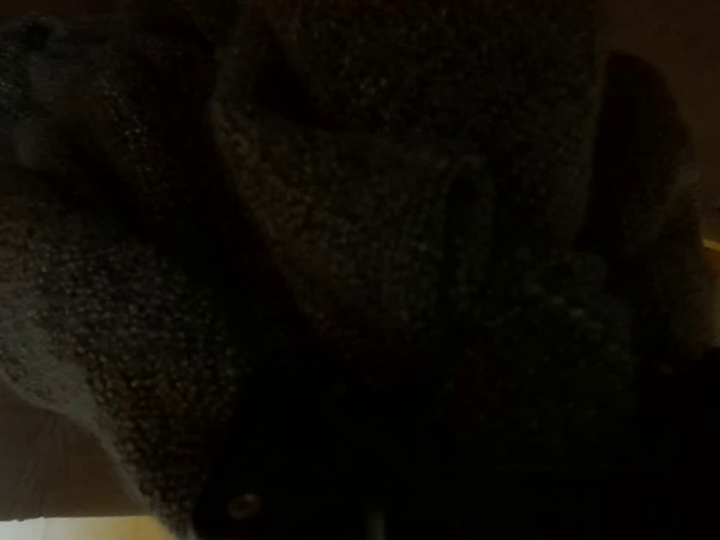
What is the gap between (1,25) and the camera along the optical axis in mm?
341

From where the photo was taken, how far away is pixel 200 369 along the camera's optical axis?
0.115 m

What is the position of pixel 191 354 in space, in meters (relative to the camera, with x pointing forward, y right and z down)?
(0.116, -0.034, 0.017)

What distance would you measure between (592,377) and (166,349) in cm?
8.4

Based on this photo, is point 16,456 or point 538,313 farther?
point 16,456

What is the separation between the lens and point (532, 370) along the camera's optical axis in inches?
3.86

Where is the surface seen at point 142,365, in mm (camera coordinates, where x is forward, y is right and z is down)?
(118, -44, 20)

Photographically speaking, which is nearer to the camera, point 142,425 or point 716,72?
point 142,425

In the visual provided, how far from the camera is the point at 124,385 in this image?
0.388ft

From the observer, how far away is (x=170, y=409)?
115 millimetres

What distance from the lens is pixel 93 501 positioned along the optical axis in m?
0.507

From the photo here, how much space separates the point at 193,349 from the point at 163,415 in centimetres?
1.5

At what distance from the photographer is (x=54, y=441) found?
0.480 metres

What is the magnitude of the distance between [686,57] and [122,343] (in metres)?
0.434

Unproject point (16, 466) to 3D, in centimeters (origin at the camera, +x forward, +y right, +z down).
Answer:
(47.2, -27.6, 16.0)

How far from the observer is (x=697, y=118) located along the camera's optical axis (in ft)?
1.483

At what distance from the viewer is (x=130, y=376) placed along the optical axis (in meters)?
0.118

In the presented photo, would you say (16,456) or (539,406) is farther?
(16,456)

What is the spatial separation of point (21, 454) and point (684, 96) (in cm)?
61.0
